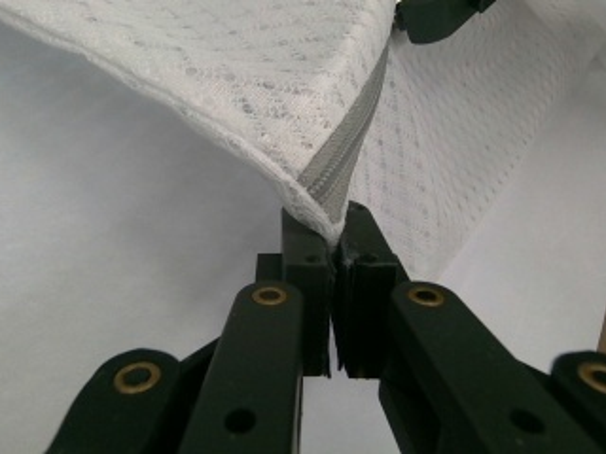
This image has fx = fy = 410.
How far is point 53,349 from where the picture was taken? 9.3 cm.
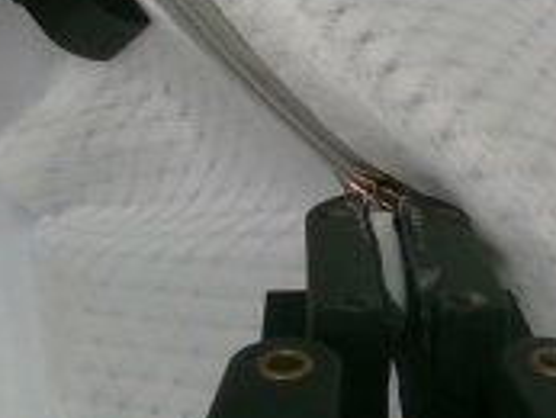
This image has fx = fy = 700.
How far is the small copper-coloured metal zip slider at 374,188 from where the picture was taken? 10.7 cm.
